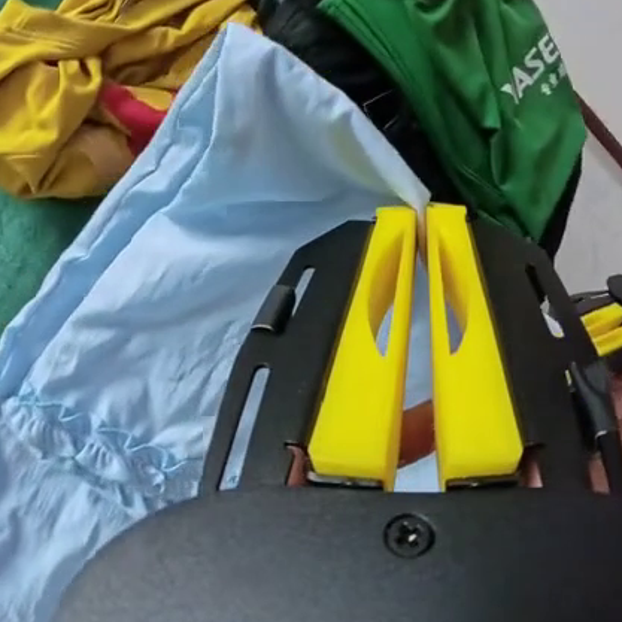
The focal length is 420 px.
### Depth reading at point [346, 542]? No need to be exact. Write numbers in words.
Fifty-four millimetres

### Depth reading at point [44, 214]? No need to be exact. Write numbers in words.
Two hundred sixty-six millimetres

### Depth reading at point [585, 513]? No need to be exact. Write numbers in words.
Forty-eight millimetres

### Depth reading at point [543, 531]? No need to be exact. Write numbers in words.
Forty-eight millimetres

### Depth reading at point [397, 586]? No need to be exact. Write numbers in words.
Forty-nine millimetres

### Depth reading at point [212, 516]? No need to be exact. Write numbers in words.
Sixty millimetres

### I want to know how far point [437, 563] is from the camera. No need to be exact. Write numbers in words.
Fifty millimetres

